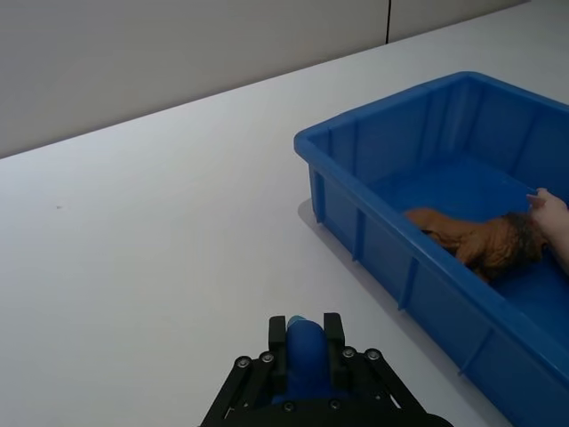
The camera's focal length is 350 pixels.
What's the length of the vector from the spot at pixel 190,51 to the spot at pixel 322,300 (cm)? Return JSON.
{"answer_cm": 34.6}
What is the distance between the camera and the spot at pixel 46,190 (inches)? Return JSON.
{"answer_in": 12.5}
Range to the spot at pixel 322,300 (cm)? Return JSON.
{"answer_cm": 22.4}
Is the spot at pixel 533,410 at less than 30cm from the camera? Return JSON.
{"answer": true}
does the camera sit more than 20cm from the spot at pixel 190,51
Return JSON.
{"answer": true}
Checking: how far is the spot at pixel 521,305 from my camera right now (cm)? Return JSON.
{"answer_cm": 20.3}
